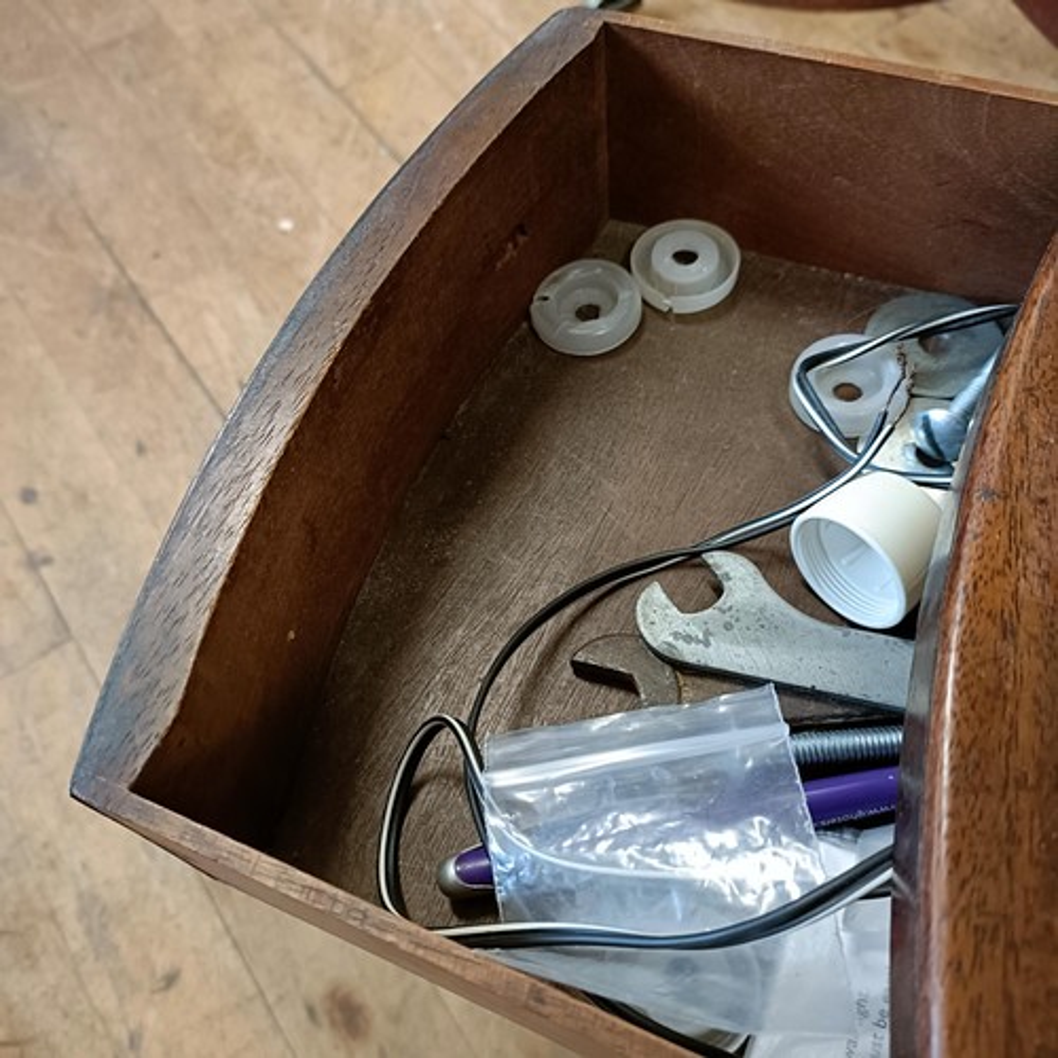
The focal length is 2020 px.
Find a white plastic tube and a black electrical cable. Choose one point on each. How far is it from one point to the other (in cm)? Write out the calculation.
White plastic tube: at (868, 546), depth: about 52.2 cm
Black electrical cable: at (544, 616), depth: about 53.8 cm
Offset across the image: about 8.6 cm
Depth offset = 53.8 - 52.2 = 1.6 cm
Distance = sqrt(offset across the image^2 + depth offset^2) = sqrt(8.6^2 + 1.6^2) = 8.7 cm
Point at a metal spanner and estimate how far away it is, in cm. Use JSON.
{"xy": [773, 640], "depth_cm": 52.2}
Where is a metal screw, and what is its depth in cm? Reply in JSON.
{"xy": [951, 420], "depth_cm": 53.5}
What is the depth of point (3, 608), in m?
0.68
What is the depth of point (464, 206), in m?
0.54
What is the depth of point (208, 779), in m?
0.49
